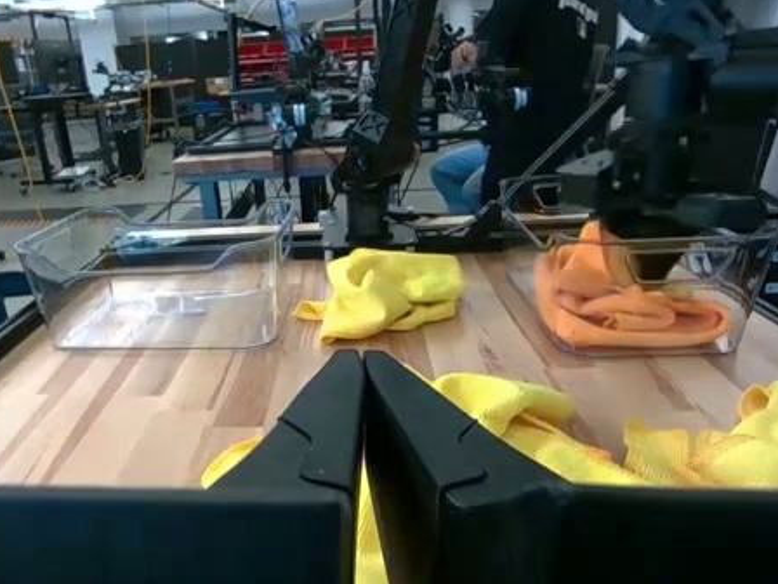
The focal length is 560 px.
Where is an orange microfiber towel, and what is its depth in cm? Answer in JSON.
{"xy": [601, 313], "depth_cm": 48.6}
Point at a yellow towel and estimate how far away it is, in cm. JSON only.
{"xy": [398, 287], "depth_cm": 56.1}
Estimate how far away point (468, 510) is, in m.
0.05
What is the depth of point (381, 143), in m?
0.69
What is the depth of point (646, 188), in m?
0.44
